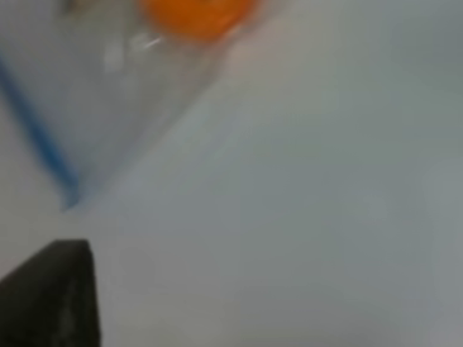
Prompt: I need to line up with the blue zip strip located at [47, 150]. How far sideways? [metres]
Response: 0.175 metres left

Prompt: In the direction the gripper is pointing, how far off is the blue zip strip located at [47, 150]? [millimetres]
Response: 368 millimetres

